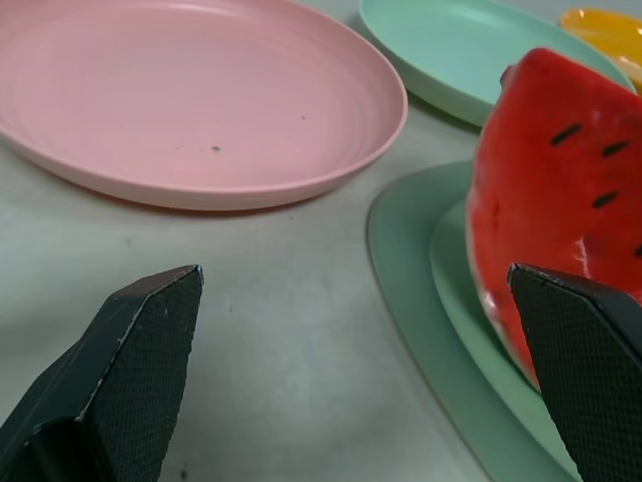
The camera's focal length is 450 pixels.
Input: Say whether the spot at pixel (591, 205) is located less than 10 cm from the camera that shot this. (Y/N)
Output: N.
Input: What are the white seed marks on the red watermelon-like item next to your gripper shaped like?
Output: The seed marks are black rather than white, and they are shaped like short, slim ovals.
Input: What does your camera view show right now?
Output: Two dark gripper fingers are over a pale surface with a pink plate, green dishes, a red watermelon-patterned item and something yellow in the far corner.
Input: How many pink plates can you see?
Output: One pink plate.
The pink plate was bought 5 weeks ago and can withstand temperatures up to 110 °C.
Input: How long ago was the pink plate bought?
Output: The pink plate was bought 5 weeks ago.
